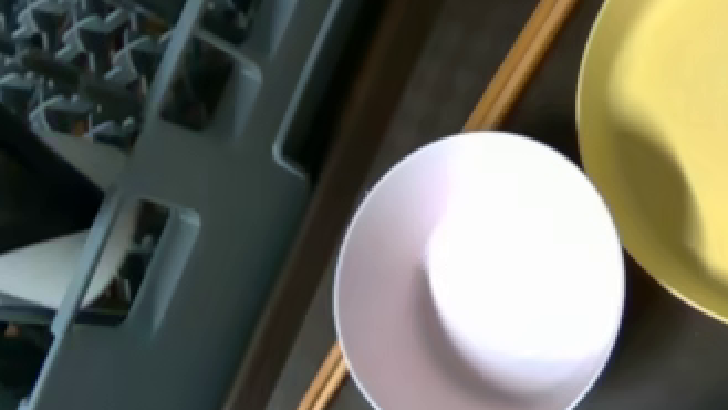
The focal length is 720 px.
Find the depth of point (5,189).
Options: 13.8 centimetres | 28.5 centimetres | 58.8 centimetres | 6.7 centimetres
28.5 centimetres

Tell me how far into the scene point (364,171) sits, measured from the camera.
Options: 14.8 centimetres | 55.9 centimetres | 23.1 centimetres | 35.9 centimetres
35.9 centimetres

Quick one: depth of point (293,236)?
Options: 37.6 centimetres | 25.4 centimetres | 17.2 centimetres
37.6 centimetres

What's the distance to point (330,23) from the camera position?
Options: 16.8 centimetres | 35.1 centimetres | 8.0 centimetres
35.1 centimetres

Say the depth of point (308,43).
Options: 61.0 centimetres | 107.4 centimetres | 34.7 centimetres | 19.7 centimetres
34.7 centimetres

Estimate the camera's range to point (379,120).
Options: 20.8 centimetres | 12.1 centimetres | 36.0 centimetres | 62.3 centimetres
36.0 centimetres

